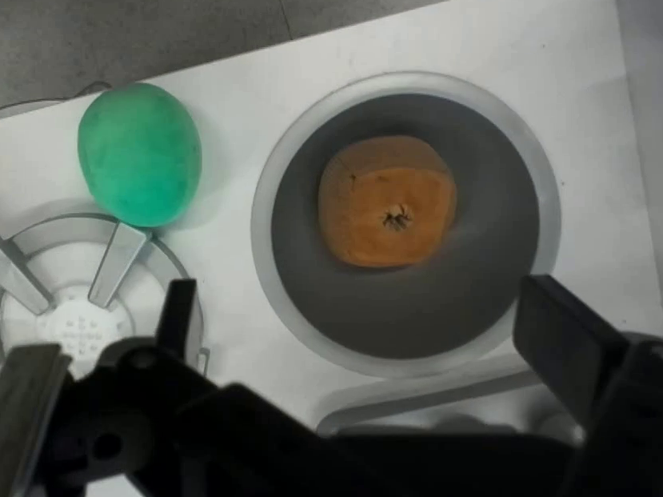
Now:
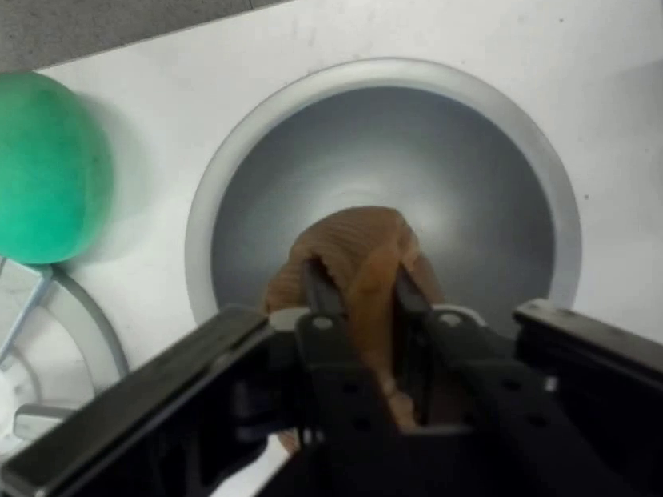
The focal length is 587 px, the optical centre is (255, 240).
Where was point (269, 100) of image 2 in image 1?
[318, 104]
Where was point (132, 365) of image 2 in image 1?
[206, 313]
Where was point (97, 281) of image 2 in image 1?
[181, 244]
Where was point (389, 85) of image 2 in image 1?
[410, 93]
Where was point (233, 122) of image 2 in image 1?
[290, 121]
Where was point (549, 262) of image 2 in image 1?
[534, 232]
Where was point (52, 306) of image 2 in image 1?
[148, 262]
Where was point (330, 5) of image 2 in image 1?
[366, 32]
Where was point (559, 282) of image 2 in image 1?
[541, 248]
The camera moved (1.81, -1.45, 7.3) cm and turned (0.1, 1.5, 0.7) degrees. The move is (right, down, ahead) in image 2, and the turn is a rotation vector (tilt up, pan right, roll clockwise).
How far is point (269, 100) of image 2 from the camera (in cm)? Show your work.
Same point in image 1: (318, 104)
Lens distortion: small
Without the rotation = (318, 104) rotated by (-0.1, -1.5, -0.7) degrees = (301, 105)
Disparity in x = 301 - 269 = 32 px
Pixels from centre = 301 - 255 = 46 px
Depth = (focal length × move right - pixels from centre × move ahead) / disparity = (587 × 1.81 - 46 × 7.3) / 32 = (1062.47 - 335.8) / 32 = 726.67 / 32 = 22.7 cm
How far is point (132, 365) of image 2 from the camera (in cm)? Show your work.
Same point in image 1: (206, 313)
Lens distortion: small
Without the rotation = (206, 313) rotated by (-0.1, -1.5, -0.7) degrees = (191, 315)
Disparity in x = 191 - 132 = 59 px
Pixels from centre = 191 - 255 = -64 px
Depth = (focal length × move right - pixels from centre × move ahead) / disparity = (587 × 1.81 - (-64) × 7.3) / 59 = (1062.47 - (-467.2)) / 59 = 1529.67 / 59 = 25.9 cm
